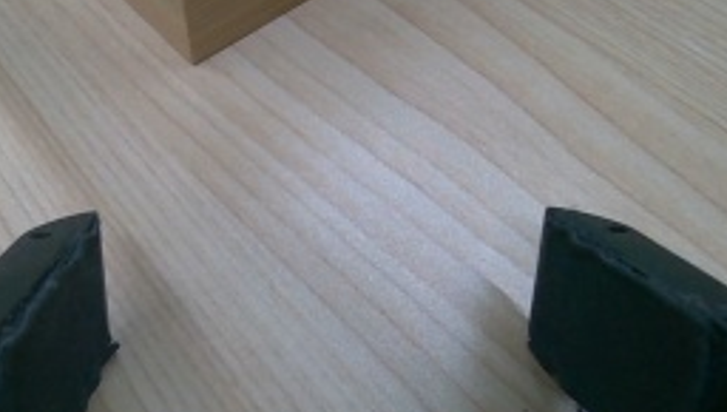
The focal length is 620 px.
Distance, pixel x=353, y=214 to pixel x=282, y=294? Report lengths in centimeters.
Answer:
About 2.1 centimeters.
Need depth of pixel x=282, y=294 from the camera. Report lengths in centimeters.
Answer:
Pixel x=282, y=294 sits about 10.6 centimeters away.
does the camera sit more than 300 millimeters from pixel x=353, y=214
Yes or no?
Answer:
no
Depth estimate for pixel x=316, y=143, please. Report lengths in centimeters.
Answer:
About 12.3 centimeters.
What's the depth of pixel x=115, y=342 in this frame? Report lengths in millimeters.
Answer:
The camera is 98 millimeters from pixel x=115, y=342.
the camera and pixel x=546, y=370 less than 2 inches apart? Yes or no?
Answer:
no
